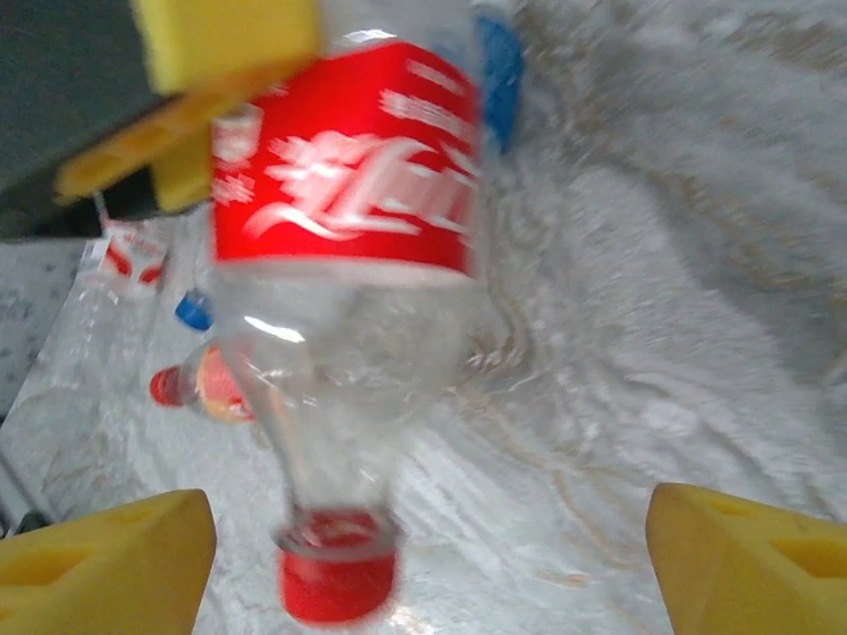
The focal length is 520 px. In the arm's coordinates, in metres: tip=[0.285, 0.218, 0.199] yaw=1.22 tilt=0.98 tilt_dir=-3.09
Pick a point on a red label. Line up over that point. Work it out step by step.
Red label: at (351, 162)
Where the gripper would land: (632, 531)
Offset right in the picture ≈ -0.003 m
Offset up in the picture ≈ 0.065 m
Picture right, in the arm's axes = (cos(yaw), sin(yaw)) = (cos(1.22), sin(1.22)) = (0.344, 0.939)
Picture up, in the arm's axes = (-sin(yaw), cos(yaw)) = (-0.939, 0.344)
Move = offset right × picture right + offset up × picture up = -0.003 × (0.344, 0.939) + 0.065 × (-0.939, 0.344) = (-0.062, 0.020) m
Target = tip + move = (0.285, 0.218) + (-0.062, 0.020) = (0.223, 0.238) m
Distance to move = √((-0.062)² + 0.020²) = 0.065 m
Lined up before the move (within 0.02 m)? 0.065 ≥ 0.02, so no
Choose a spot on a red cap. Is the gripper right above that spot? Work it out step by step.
Red cap: at (324, 592)
Where the gripper would land: (632, 531)
Offset right in the picture ≈ -0.039 m
Offset up in the picture ≈ -0.014 m
Picture right, in the arm's axes = (cos(yaw), sin(yaw)) = (cos(1.22), sin(1.22)) = (0.344, 0.939)
Picture up, in the arm's axes = (-sin(yaw), cos(yaw)) = (-0.939, 0.344)
Move = offset right × picture right + offset up × picture up = -0.039 × (0.344, 0.939) + (-0.014) × (-0.939, 0.344) = (0.000, -0.041) m
Target = tip + move = (0.285, 0.218) + (0.000, -0.041) = (0.285, 0.177) m
Distance to move = √(0.000² + (-0.041)²) = 0.041 m
Lined up (within 0.02 m)? 0.041 ≥ 0.02, so no
